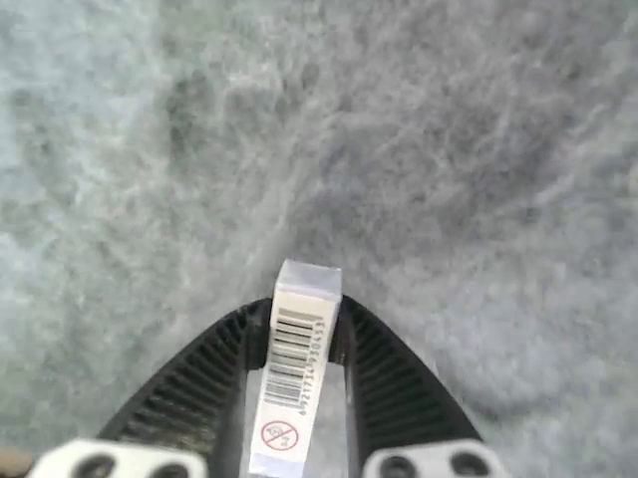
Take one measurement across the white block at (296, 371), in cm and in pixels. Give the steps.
True span ~ 1.6 cm
Edges: (264, 365), (323, 376)
Apparent span = sqrt((323 - 264)**2 + (376 - 365)**2) = 60 px
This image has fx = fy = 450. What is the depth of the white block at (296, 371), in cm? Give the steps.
Depth = focal length * true span / apparent span = 450 * 1.6 / 60 = 12.0 cm
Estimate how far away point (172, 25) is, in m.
0.12
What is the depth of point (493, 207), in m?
0.14
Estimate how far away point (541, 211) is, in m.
0.14
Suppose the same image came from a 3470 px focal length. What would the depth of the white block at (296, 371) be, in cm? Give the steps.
Depth = focal length * true span / apparent span = 3470 * 1.6 / 60 = 92.5 cm
